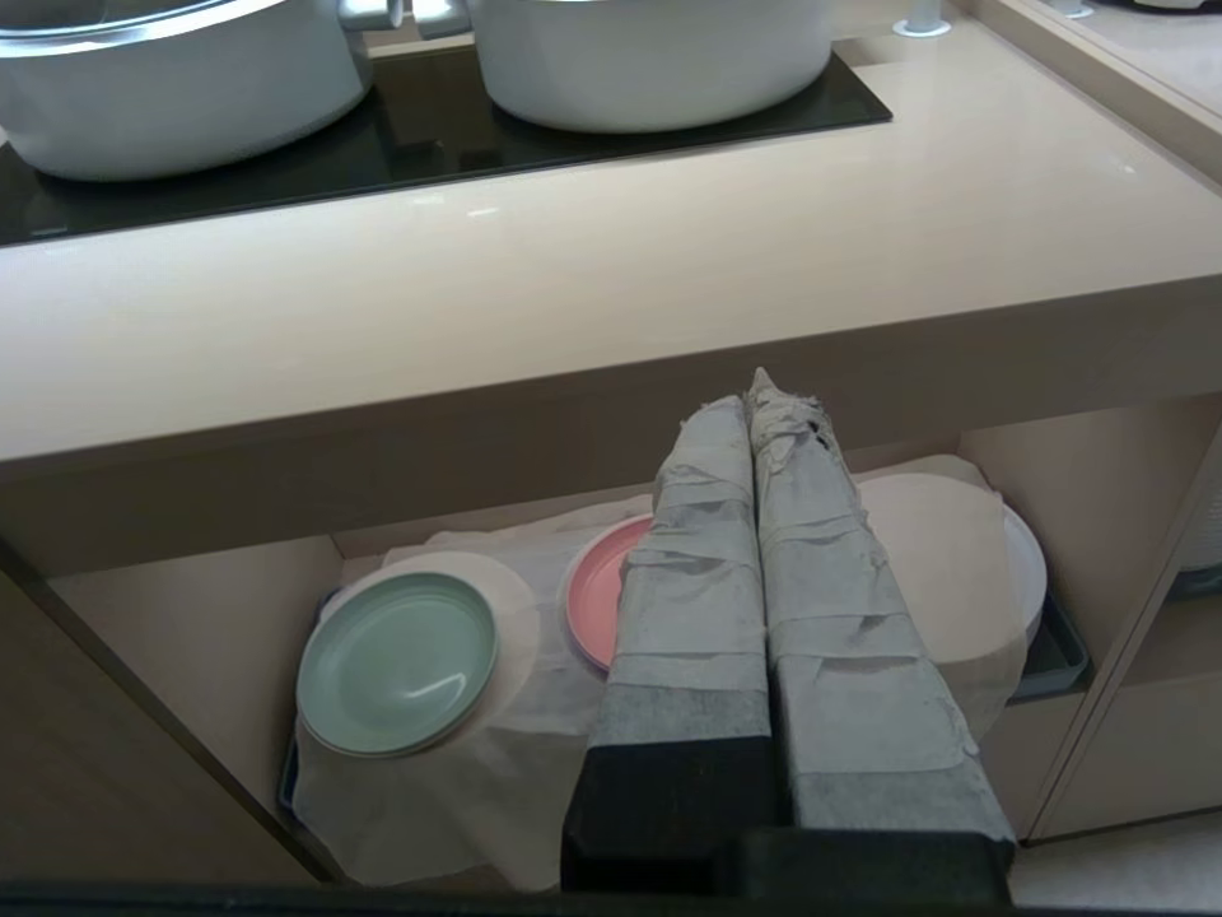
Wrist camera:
Give me the depth of the mint green plate at 399,660. Report lengths in metres. Return JSON. Answer: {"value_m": 0.79}
How far away does the pink plate at 591,596 sit from the point where this was shot? Report lengths in metres. Return JSON. Answer: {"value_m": 0.81}
To pick up the mint green plate at 399,660, how wide is it across? Report lengths in metres. Return JSON. Answer: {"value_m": 0.19}
